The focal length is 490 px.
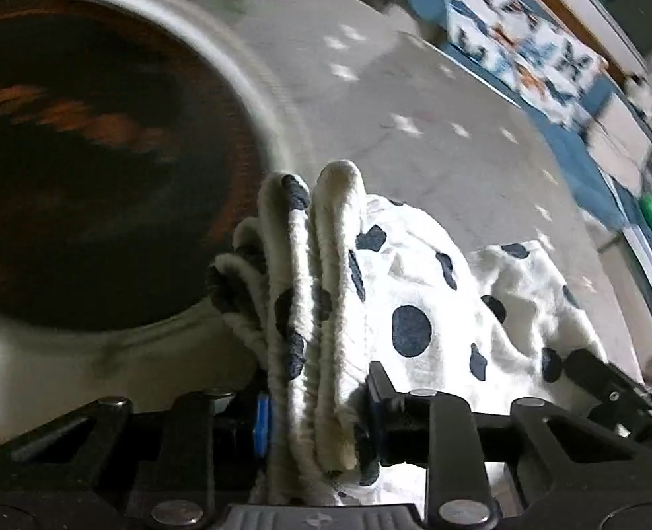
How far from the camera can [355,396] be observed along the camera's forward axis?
0.105 meters

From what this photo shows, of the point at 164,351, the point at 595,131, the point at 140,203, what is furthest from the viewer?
the point at 595,131

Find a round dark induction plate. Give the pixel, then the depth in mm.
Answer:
[54,158], 200 mm

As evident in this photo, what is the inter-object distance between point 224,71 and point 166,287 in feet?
0.555

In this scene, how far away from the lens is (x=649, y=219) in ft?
8.174

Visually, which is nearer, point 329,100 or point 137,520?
point 137,520

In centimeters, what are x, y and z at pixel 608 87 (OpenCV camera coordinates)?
(163.3, -101.0, 236.4)

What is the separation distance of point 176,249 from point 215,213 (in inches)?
1.31

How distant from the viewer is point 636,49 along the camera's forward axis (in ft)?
9.453

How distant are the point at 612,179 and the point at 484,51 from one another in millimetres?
1250

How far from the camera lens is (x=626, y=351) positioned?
0.490 metres

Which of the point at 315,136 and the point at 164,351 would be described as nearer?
the point at 164,351

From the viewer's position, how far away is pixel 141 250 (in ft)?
0.684

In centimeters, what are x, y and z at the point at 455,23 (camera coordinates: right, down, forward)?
(52.4, -96.8, 176.0)

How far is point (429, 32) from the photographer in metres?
1.324

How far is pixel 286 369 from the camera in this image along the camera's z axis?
10.7 centimetres

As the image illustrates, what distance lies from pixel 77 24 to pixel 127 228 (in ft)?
0.485

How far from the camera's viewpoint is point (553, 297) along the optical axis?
0.276 metres
